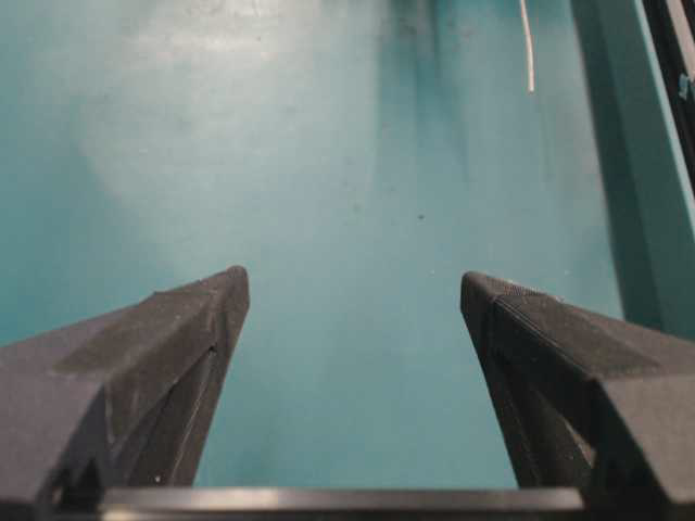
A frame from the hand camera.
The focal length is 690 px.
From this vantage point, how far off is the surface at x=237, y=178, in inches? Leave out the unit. 11.4
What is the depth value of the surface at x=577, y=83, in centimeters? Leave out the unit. 31.9
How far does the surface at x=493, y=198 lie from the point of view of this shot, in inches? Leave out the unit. 11.1
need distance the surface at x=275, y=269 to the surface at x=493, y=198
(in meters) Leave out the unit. 0.094
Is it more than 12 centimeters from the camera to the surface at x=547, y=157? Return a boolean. True
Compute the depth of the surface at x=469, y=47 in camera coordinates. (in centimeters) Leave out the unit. 33.4
